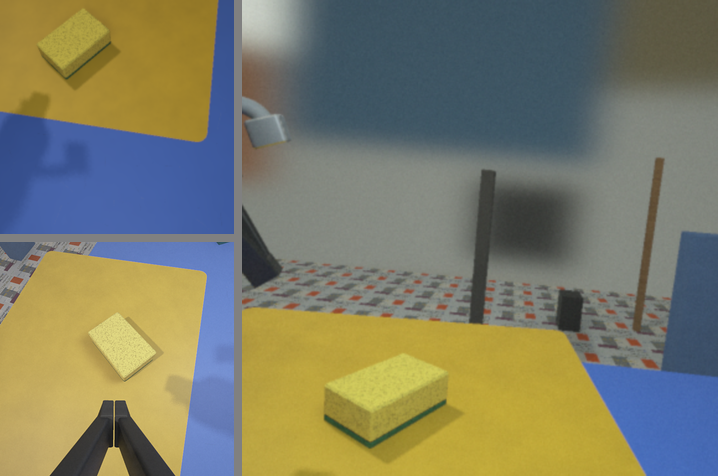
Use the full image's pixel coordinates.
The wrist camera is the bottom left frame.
> Order pixel <67, 257> and pixel <214, 376> by distance to the camera: which is closest?
pixel <214, 376>
> Order pixel <102, 466> and pixel <202, 358> by distance to the camera: which is closest?
pixel <102, 466>
> Order pixel <104, 339> and pixel <116, 264> by distance to the camera: which is closest?
pixel <104, 339>
> Order the sponge located at <122, 346> and pixel <55, 293> by distance to the camera: which is closest?
the sponge located at <122, 346>
> Can you measure pixel <55, 293> to the sponge located at <122, 346>? Report lengths in cm. A rough figure will do. Write numbers in words.
twenty-three centimetres
> Pixel <202, 358> to pixel <102, 466>, how far? Report lengths in cm. A rough figure will do. Write numbers in words.
twenty-five centimetres
